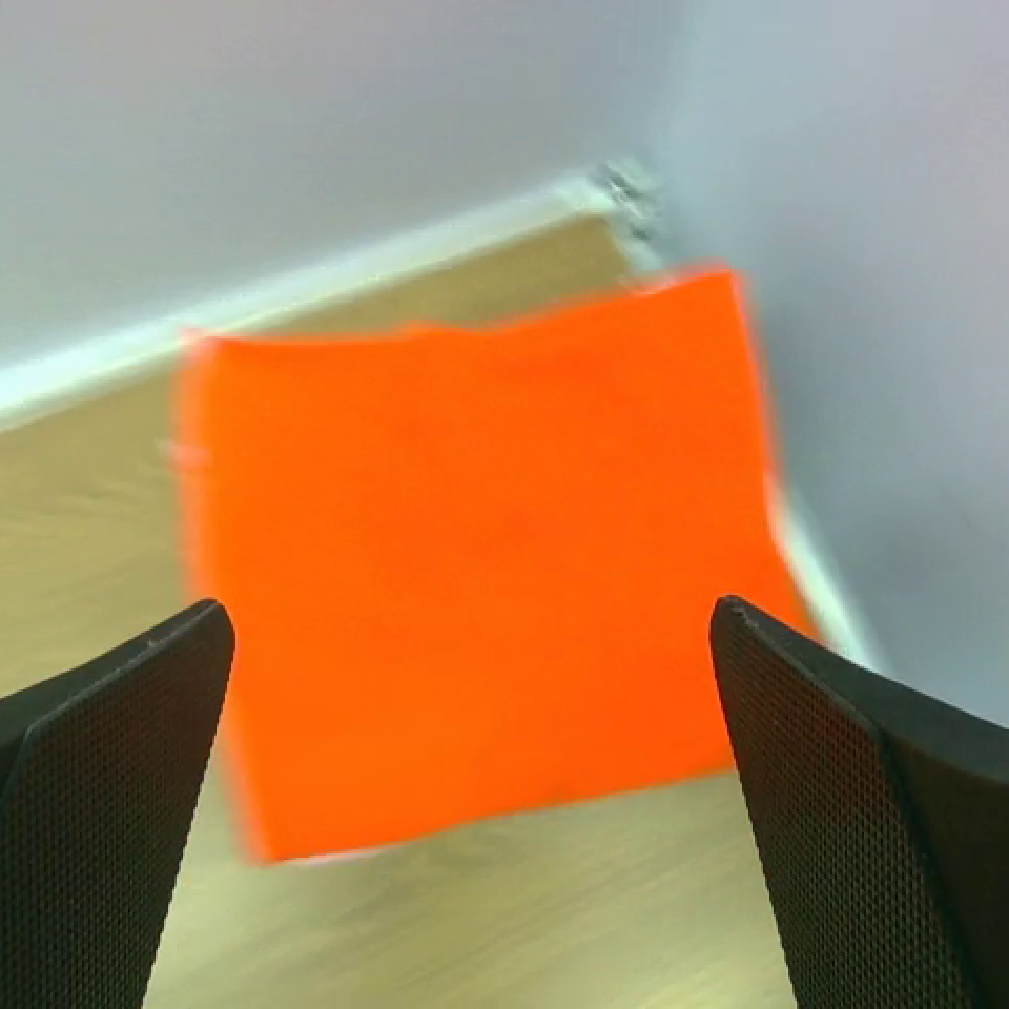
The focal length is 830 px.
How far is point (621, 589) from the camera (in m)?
0.336
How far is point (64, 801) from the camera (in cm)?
9.3
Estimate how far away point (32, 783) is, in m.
0.087
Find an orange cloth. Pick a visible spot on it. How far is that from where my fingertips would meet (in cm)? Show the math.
Where the fingertips would meet: at (466, 618), depth ≈ 14.9 cm
Orange cloth: at (467, 541), depth ≈ 33.4 cm
Ahead = object depth - fingertip depth = 33.4 - 14.9 = 18.5 cm
Right of the fingertips ≈ -0.7 cm
Down from the fingertips ≈ -0.7 cm
Total distance = √(ahead² + right² + down²) = √(18.5² + (-0.7)² + (-0.7)²) = 18.5 cm
